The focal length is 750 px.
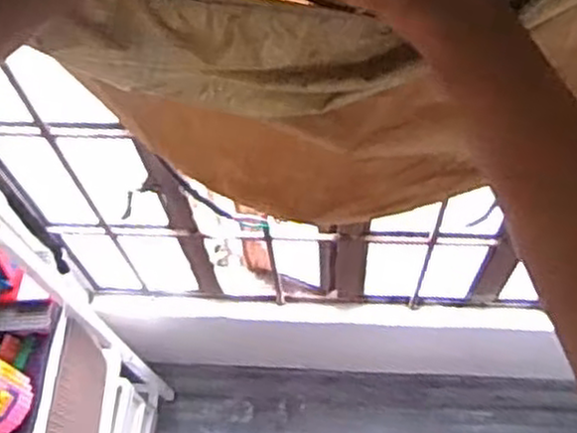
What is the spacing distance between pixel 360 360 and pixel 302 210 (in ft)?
4.278

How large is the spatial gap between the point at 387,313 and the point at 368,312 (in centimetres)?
3.8

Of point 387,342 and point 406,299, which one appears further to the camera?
point 387,342

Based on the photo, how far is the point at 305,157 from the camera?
1.956ft

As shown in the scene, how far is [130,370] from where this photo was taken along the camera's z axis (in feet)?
5.314

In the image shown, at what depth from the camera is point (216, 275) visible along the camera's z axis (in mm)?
1556

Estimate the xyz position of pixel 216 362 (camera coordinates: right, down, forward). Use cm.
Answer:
(-18.4, 37.3, 190.8)

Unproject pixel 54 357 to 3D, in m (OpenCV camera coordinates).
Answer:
(-0.370, 0.222, 1.185)

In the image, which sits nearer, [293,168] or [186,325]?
[293,168]

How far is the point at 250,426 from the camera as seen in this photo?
6.126 feet

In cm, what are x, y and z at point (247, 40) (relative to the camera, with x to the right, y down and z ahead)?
(-2.1, -9.2, 39.4)

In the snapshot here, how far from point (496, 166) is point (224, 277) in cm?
127.9

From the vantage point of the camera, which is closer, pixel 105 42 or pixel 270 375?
pixel 105 42

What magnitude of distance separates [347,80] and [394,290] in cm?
111.4

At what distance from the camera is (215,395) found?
1899mm

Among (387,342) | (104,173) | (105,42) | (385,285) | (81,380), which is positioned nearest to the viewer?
(105,42)

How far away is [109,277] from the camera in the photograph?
1.564 metres

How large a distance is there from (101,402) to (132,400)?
5.64 inches

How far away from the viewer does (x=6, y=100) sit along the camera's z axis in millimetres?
1006

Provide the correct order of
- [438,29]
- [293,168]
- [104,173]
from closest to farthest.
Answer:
[438,29] → [293,168] → [104,173]

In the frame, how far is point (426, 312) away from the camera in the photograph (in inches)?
59.57

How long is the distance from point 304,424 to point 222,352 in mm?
272

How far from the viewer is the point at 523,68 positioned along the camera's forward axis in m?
0.302
